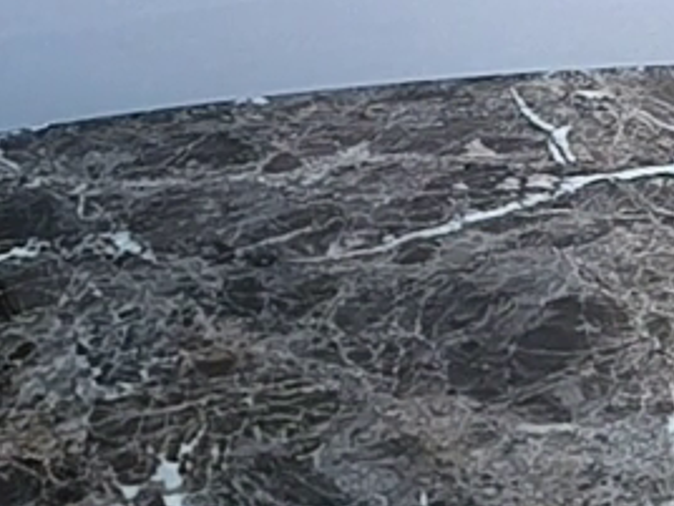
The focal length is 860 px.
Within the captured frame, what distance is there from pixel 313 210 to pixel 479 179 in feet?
0.231

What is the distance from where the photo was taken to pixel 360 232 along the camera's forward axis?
1.080 feet

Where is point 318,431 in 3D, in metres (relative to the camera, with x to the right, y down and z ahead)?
(-0.005, 0.052, 0.251)

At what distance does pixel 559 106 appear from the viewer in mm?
399

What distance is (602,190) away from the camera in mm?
343

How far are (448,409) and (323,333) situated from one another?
5.3 centimetres

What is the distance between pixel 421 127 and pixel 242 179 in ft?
0.285

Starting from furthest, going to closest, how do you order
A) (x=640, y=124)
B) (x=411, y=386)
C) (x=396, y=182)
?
(x=640, y=124), (x=396, y=182), (x=411, y=386)

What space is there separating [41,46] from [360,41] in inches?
6.70

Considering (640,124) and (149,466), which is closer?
(149,466)

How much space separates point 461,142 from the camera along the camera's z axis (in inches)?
14.91

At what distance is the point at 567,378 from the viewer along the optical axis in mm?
261

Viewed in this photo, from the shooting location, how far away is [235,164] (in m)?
0.378

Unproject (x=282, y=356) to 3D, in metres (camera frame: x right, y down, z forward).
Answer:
(-0.017, 0.033, 0.278)

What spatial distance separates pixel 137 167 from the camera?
384 mm

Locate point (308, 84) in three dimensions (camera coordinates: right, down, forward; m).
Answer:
(-0.014, -0.090, 0.457)

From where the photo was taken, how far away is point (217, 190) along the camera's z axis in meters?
0.363

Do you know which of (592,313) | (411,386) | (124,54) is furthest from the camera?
(124,54)

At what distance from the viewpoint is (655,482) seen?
227mm

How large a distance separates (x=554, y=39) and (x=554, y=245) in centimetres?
17.8

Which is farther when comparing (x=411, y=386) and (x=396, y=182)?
(x=396, y=182)

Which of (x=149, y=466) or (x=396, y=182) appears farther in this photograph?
(x=396, y=182)

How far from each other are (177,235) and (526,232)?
13.6 centimetres
